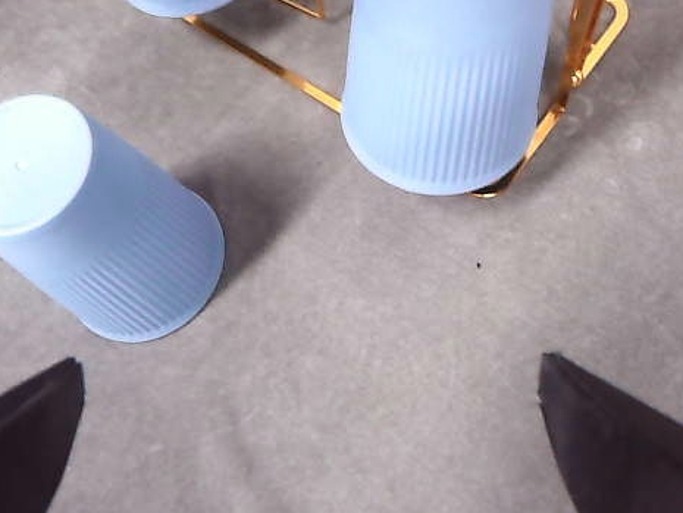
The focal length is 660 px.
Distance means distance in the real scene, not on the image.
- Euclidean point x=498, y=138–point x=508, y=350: 9 cm.
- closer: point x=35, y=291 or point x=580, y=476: Point x=580, y=476.
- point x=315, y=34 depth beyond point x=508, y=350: 7 cm.
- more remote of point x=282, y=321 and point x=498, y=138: Point x=282, y=321.
